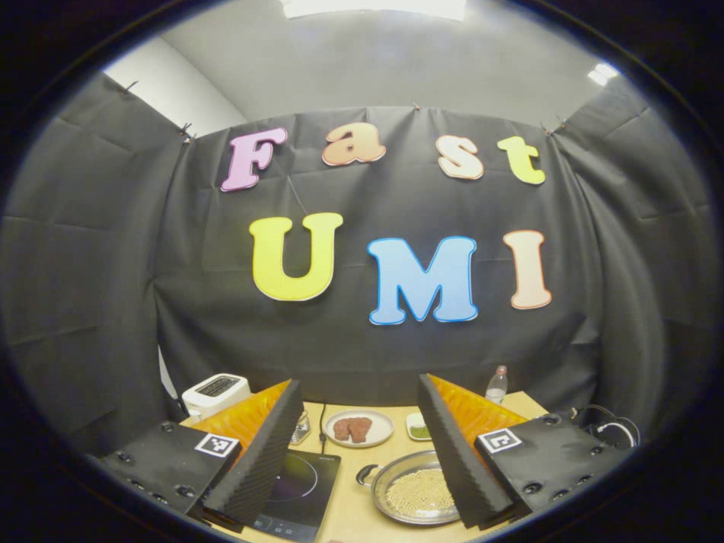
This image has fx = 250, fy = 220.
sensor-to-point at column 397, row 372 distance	788 mm
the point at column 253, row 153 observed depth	914 mm
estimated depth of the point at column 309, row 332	822 mm
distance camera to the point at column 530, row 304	757 mm
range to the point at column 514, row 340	749 mm
